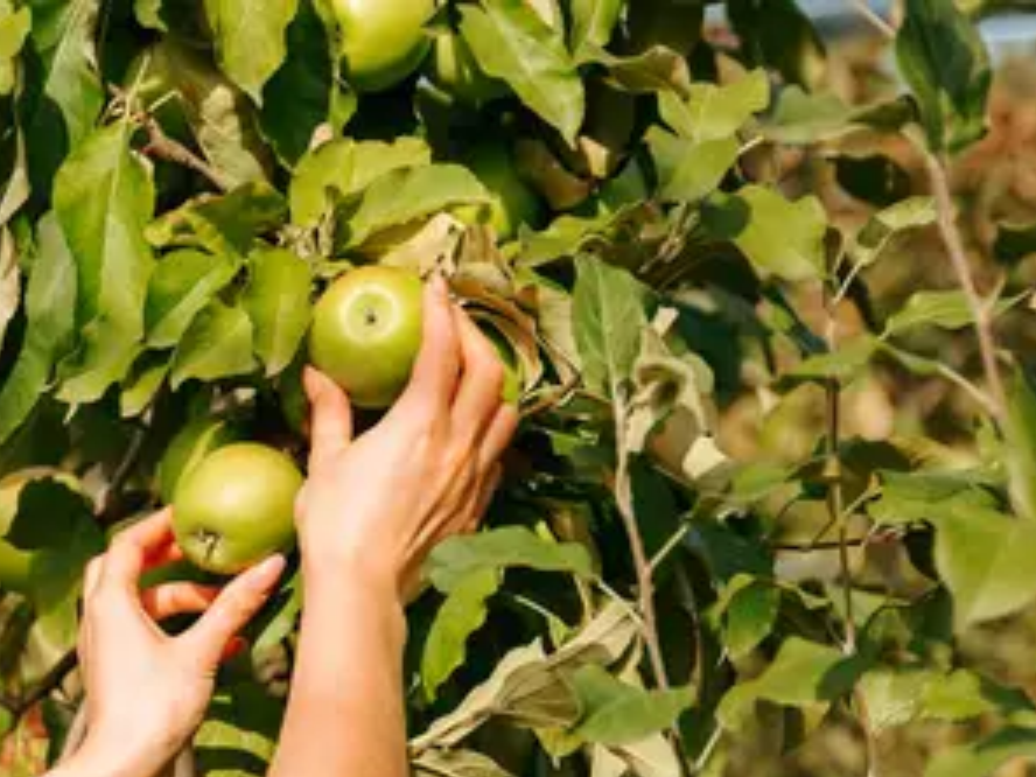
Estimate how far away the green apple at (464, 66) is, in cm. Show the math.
Edge pixels: (435, 34), (495, 100)
Actual size ~ 4.5 cm
Size in pixels = sqrt((495 - 435)**2 + (100 - 34)**2) = 89 px
Focal length ~ 5070 px
Depth = focal length * actual size / size in pixels = 5070 * 4.5 / 89 = 256.3 cm
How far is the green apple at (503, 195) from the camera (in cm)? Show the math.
Edge pixels: (481, 142), (524, 229)
Actual size ~ 5.0 cm
Size in pixels = sqrt((524 - 481)**2 + (229 - 142)**2) = 97 px
Depth = focal length * actual size / size in pixels = 5070 * 5.0 / 97 = 261.3 cm
